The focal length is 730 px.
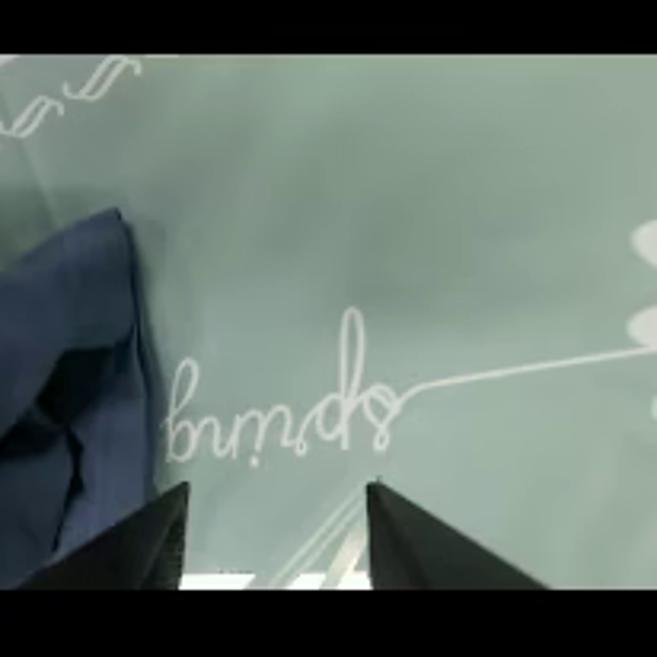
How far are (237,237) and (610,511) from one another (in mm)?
136

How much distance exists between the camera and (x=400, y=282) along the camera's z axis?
0.704 feet

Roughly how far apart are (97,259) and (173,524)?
4.71 inches

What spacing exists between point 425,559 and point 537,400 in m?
0.076

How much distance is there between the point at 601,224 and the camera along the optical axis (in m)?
0.188

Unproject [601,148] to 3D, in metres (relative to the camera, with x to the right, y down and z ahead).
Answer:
(0.065, -0.043, 0.184)

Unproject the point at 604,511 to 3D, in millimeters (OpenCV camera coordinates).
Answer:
(77, 51, 209)

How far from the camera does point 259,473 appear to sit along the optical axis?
0.846ft

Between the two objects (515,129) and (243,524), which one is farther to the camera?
(243,524)

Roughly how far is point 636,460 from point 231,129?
14.9 cm

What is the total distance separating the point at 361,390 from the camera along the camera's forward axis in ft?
0.756

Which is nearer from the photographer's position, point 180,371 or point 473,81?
point 473,81

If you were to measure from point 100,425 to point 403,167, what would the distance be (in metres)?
0.153

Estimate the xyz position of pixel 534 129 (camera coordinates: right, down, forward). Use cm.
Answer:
(5.1, -4.9, 18.8)

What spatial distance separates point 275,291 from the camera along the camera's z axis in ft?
0.765

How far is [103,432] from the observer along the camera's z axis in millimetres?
276

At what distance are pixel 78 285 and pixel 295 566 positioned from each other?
128 mm

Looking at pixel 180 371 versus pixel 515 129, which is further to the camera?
pixel 180 371

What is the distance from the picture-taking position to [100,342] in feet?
0.845

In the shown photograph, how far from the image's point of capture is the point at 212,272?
24.1 centimetres

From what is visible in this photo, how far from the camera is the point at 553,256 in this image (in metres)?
0.195
